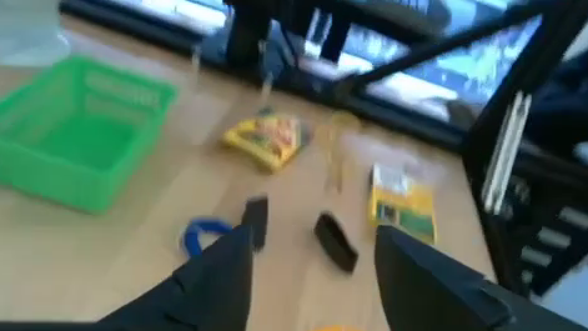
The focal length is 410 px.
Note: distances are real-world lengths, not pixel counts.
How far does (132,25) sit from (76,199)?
1.232 feet

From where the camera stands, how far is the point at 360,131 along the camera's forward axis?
0.573 m

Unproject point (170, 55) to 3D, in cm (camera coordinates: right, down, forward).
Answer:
(-18.1, -16.0, 58.3)

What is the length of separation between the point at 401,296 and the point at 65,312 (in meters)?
0.243

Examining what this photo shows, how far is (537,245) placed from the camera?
0.637 m

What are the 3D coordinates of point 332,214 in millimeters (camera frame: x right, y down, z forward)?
(39, 49, 412)

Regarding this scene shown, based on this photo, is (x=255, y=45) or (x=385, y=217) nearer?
(x=385, y=217)

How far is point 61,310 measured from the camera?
0.250 meters

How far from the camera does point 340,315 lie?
31.5cm

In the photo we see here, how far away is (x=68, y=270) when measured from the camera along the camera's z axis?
0.893 feet

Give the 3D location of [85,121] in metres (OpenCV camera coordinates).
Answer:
(-0.213, -0.045, 0.401)

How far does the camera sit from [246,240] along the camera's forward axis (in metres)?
0.094

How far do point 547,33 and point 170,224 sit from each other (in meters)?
0.480

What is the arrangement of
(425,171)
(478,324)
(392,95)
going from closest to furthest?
(478,324)
(425,171)
(392,95)

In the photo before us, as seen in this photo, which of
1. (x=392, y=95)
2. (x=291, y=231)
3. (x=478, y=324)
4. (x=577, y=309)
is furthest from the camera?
(x=577, y=309)

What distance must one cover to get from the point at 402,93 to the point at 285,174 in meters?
0.326

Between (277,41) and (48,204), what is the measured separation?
0.408 meters

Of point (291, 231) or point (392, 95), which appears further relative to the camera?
point (392, 95)

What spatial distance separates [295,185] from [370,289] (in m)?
0.134

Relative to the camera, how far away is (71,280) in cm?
26.7

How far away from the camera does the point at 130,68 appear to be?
51.8cm

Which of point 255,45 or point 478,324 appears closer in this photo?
point 478,324

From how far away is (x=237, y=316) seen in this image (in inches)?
3.24
